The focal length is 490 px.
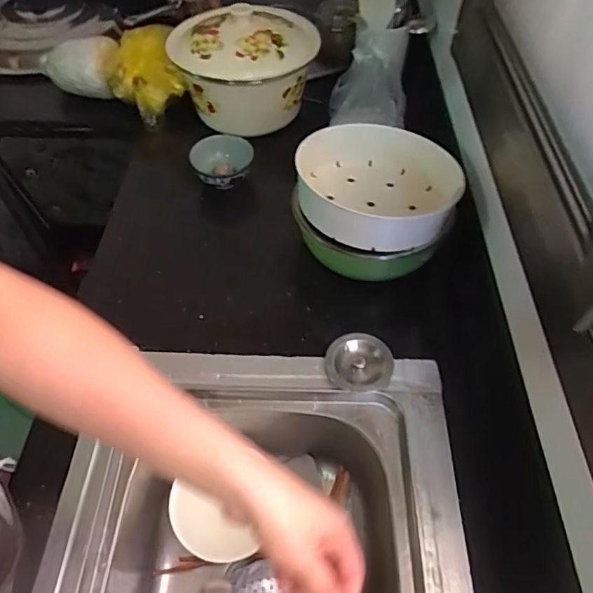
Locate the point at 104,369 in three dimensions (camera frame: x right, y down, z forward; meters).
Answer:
(-0.133, 0.050, 0.339)

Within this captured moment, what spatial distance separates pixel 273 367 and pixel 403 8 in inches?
28.69

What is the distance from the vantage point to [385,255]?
25.34 inches

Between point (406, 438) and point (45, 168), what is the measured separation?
986 mm

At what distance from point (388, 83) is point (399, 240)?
317 millimetres

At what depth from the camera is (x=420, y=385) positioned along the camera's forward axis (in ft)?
2.042

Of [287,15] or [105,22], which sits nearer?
[287,15]

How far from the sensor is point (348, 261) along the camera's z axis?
67.5cm

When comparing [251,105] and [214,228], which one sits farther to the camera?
[214,228]

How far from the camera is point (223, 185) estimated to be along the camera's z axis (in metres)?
0.813

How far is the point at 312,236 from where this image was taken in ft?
2.242

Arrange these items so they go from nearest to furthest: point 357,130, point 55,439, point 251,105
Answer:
point 55,439 → point 357,130 → point 251,105

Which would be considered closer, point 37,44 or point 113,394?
point 113,394

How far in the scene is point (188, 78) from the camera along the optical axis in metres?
0.842

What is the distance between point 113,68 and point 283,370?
0.658 metres

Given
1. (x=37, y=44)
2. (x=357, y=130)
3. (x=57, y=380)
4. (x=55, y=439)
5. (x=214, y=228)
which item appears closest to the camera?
(x=57, y=380)

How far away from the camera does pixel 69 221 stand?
1.226 meters

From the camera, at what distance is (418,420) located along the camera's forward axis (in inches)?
23.39

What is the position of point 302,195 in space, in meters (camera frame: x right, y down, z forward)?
(0.008, -0.132, 0.635)

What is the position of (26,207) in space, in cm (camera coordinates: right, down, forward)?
(-66.2, -21.7, 119.6)

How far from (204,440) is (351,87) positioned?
0.680 metres

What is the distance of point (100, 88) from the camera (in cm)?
93.2
